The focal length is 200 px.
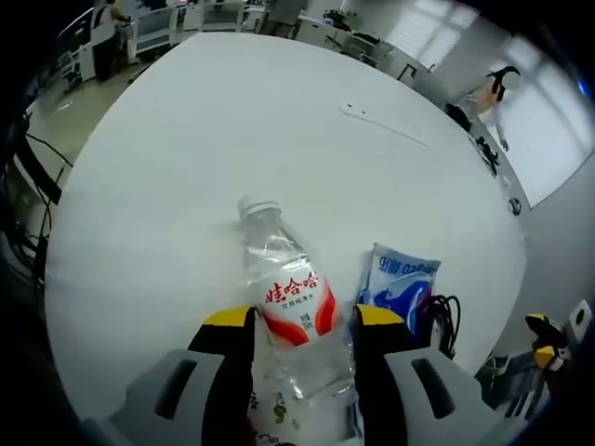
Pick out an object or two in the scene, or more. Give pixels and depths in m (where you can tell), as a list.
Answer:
- white table [232,121]: 0.234 m
- clear water bottle [286,307]
- blue packet [400,283]: 0.162 m
- black cable coil [444,316]

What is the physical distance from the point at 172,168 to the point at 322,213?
177 millimetres

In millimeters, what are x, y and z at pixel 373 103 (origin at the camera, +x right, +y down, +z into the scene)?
(178, -304, 417)

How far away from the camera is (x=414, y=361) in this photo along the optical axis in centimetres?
5.0

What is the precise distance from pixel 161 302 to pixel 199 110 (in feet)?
0.84

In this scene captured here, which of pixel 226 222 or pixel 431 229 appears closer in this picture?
pixel 226 222

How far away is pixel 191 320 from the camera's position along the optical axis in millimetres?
128

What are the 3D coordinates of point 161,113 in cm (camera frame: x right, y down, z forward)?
(-21.3, -16.1, 20.3)

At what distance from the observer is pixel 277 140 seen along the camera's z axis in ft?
0.79

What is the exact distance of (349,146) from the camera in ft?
0.94

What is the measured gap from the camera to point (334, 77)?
1.395 feet

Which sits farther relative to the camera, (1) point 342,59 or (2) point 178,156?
(1) point 342,59

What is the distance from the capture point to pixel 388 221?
244mm

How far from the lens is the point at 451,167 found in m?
0.44

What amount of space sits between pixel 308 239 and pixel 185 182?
142 mm

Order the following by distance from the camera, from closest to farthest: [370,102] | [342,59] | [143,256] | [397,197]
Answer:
1. [143,256]
2. [397,197]
3. [370,102]
4. [342,59]

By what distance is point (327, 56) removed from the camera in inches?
21.25

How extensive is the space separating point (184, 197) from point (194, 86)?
0.24m
